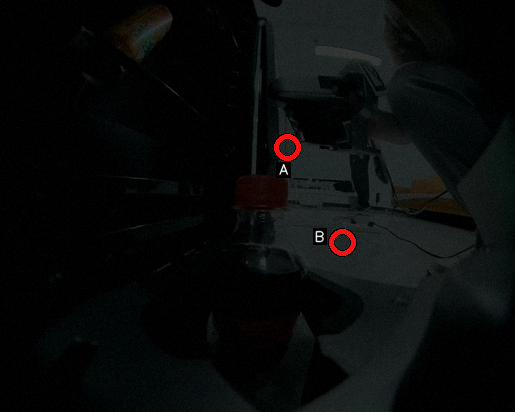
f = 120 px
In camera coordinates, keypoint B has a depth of 0.39 m.
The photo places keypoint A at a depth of 3.02 m.
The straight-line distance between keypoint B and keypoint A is 3.18 m.
